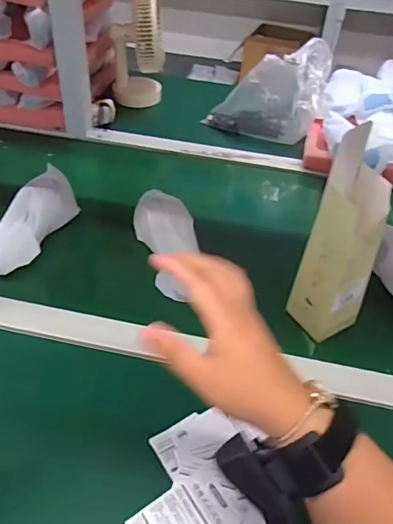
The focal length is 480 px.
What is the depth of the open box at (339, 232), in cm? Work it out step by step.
Edges: (371, 122), (304, 330)
True size ≈ 23.1 cm
Size in pixels = √((371 - 304)² + (330 - 122)²) = 219 px
Distance = focal length · true size / size in pixels = 480 · 23.1 / 219 = 50.6 cm
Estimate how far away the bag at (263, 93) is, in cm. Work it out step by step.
Edges: (320, 38), (228, 131)
True size ≈ 24.8 cm
Size in pixels = √((320 - 228)² + (131 - 38)²) = 131 px
Distance = focal length · true size / size in pixels = 480 · 24.8 / 131 = 90.9 cm
